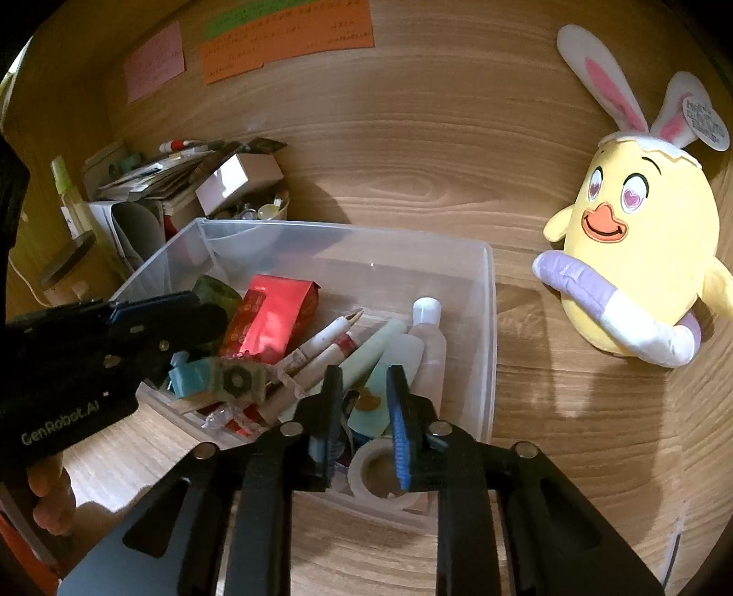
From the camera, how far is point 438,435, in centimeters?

7.2

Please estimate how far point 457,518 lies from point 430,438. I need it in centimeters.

3.0

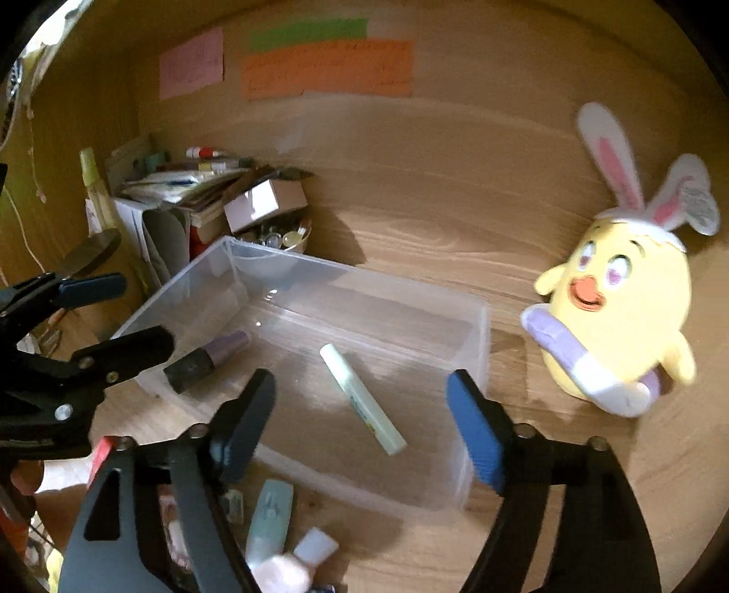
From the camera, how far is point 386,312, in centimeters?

23.6

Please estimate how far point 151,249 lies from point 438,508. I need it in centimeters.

34.0

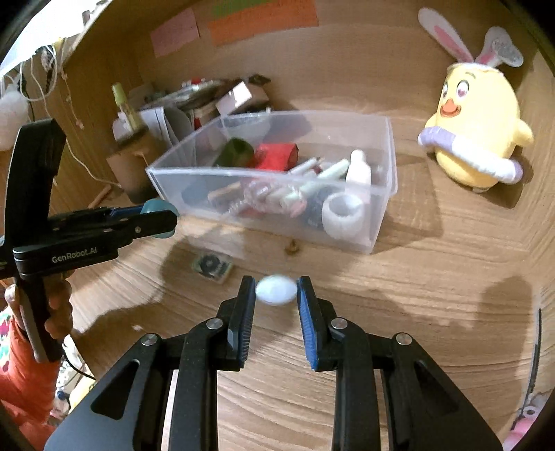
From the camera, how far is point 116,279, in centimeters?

20.2

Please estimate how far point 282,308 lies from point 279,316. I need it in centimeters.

0.7

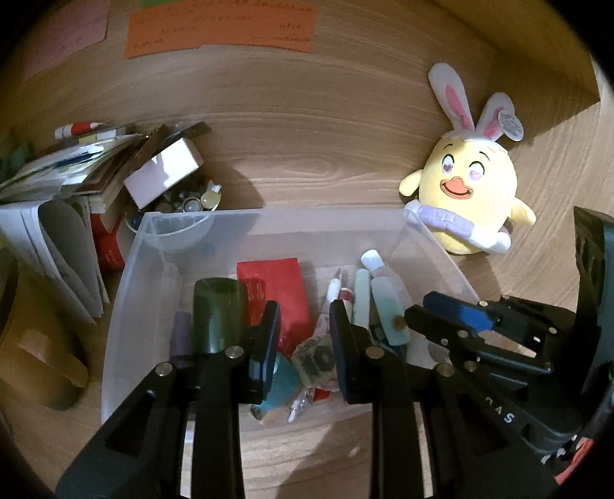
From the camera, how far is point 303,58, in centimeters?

18.1

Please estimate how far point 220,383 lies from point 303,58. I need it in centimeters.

26.6

